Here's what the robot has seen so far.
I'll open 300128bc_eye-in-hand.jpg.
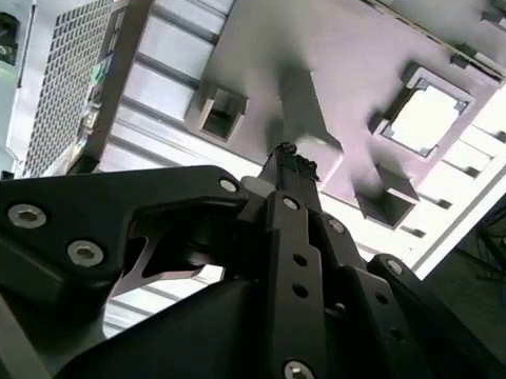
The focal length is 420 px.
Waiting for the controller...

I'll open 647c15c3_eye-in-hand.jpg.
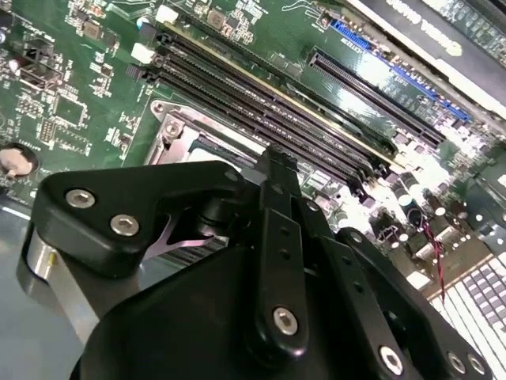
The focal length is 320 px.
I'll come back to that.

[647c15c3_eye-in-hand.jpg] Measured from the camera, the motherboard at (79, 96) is 7.0 in away.
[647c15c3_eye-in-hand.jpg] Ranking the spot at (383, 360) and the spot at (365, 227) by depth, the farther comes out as the spot at (365, 227).
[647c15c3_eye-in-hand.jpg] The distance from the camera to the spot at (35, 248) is 2.9 in.
